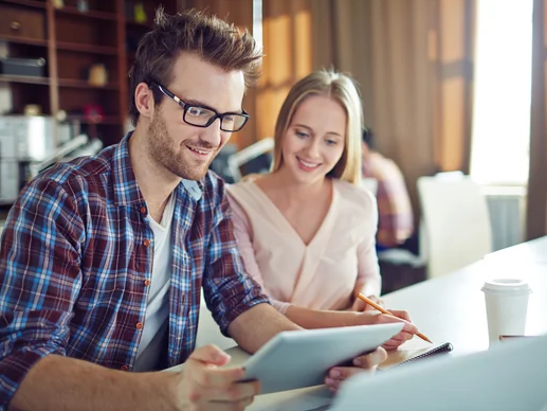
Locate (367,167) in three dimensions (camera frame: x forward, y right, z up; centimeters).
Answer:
(407, 60, 24)

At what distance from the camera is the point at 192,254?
1.41 metres

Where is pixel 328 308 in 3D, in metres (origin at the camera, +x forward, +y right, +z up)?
(1.75, 0.15, -0.28)

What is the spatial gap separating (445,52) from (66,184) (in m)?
4.04

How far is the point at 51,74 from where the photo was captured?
565cm

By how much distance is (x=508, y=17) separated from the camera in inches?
175

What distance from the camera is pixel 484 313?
1.43 metres

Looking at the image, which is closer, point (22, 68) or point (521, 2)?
point (521, 2)

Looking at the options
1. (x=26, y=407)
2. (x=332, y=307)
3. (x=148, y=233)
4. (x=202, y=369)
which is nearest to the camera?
(x=202, y=369)

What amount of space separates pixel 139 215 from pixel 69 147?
4.12m

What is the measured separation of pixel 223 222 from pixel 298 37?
14.4ft

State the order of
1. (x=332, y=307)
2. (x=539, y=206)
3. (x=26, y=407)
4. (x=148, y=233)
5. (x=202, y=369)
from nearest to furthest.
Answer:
1. (x=202, y=369)
2. (x=26, y=407)
3. (x=148, y=233)
4. (x=332, y=307)
5. (x=539, y=206)

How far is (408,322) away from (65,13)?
561 cm

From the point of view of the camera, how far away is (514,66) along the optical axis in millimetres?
4443

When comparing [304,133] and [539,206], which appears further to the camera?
[539,206]

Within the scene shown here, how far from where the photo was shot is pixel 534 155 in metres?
4.28

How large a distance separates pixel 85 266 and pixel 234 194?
0.66m

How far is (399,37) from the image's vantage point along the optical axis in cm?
495

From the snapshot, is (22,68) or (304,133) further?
(22,68)

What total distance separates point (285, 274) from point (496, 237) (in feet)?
10.3

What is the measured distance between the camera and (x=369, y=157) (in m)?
4.16

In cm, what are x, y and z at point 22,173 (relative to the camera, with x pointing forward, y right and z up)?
(543, -209, 27)

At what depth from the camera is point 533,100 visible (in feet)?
14.0
